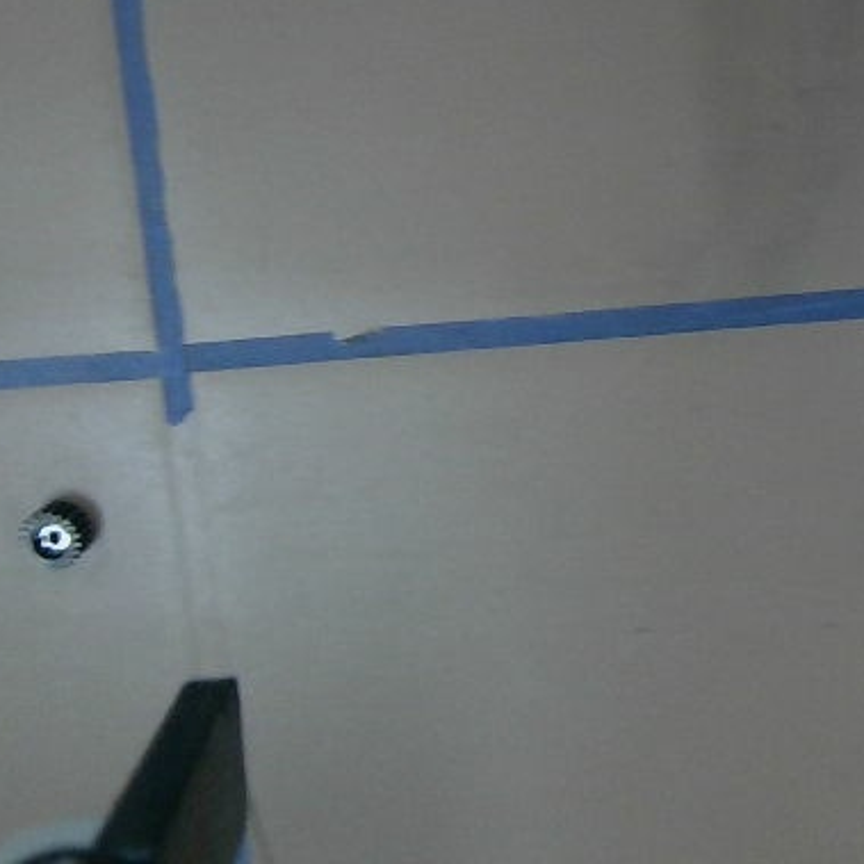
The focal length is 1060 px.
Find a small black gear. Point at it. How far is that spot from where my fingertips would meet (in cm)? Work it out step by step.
Where the fingertips would meet: pixel (556, 698), depth ≈ 16.0 cm
Small black gear: pixel (55, 532), depth ≈ 36.6 cm
Forward = object depth − fingertip depth = 36.6 − 16.0 = 20.6 cm
Right of the fingertips ≈ -15.8 cm
Down from the fingertips ≈ 1.7 cm
Total distance = √(forward² + right² + down²) = √(20.6² + (-15.8)² + 1.7²) = 26.0 cm
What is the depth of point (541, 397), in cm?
35.5
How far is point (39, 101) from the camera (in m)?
0.340
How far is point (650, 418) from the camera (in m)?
0.355
